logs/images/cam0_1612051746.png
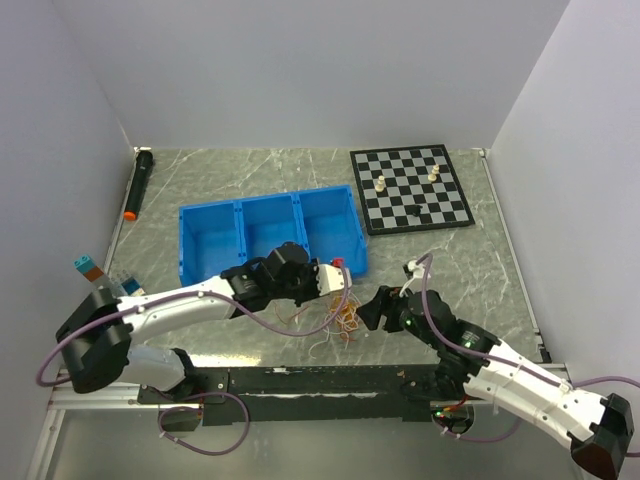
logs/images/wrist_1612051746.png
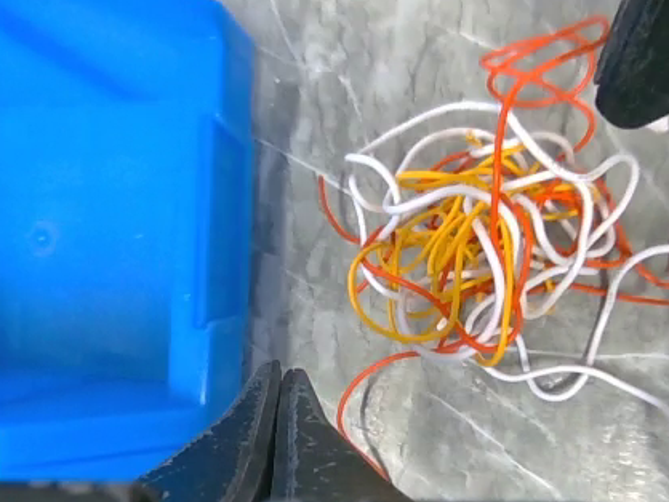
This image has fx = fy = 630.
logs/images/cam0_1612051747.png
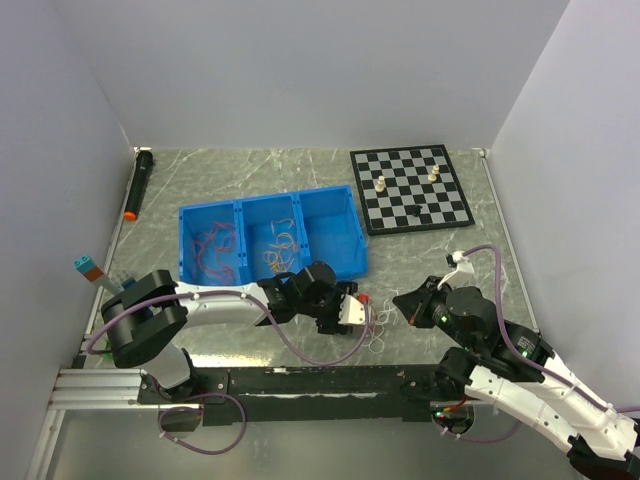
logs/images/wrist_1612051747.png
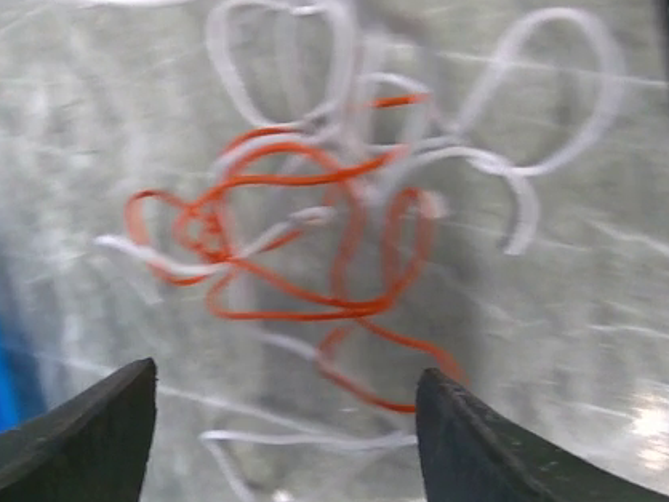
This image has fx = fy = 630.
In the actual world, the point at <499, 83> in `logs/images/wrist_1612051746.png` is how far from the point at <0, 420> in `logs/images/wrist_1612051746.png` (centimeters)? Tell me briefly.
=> About 21.0 centimeters, straight-line.
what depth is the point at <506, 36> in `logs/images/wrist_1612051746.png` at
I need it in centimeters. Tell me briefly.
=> Approximately 25.2 centimeters.
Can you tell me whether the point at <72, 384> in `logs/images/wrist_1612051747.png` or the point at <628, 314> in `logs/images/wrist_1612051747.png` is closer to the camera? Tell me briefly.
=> The point at <628, 314> in `logs/images/wrist_1612051747.png` is closer.
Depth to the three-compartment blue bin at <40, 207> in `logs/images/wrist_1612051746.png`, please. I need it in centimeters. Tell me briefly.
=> The three-compartment blue bin at <40, 207> in `logs/images/wrist_1612051746.png` sits about 29.5 centimeters away.
